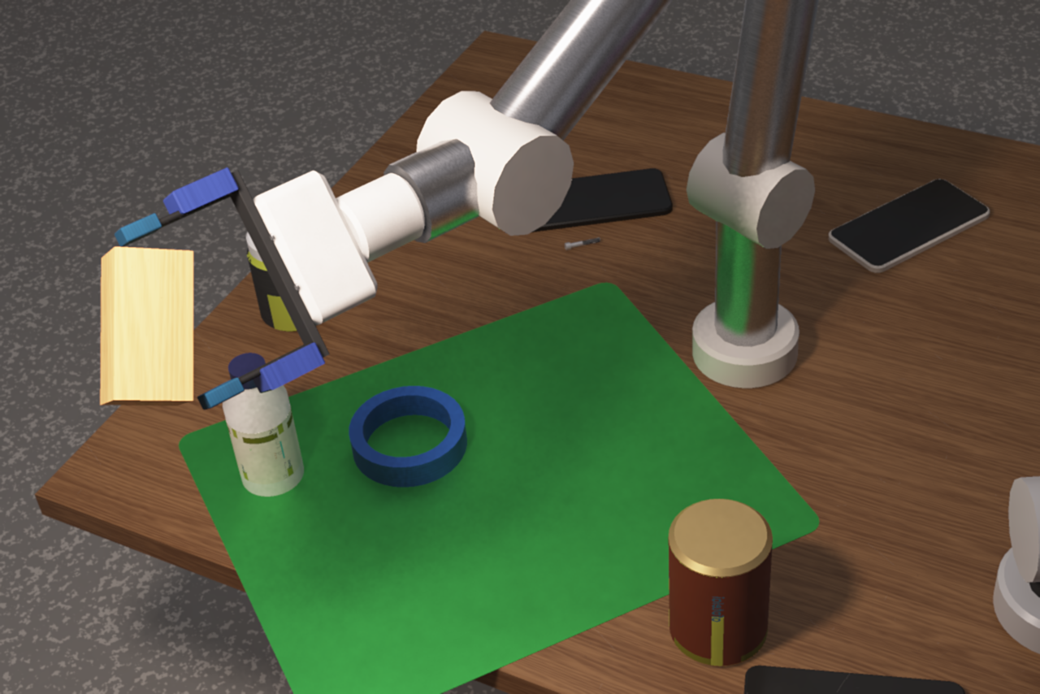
depth to the block near (147, 327)	0.9 m
depth to the can near (719, 581)	1.1 m
depth to the point at (698, 524)	1.2 m
depth to the bolt near (581, 243)	1.6 m
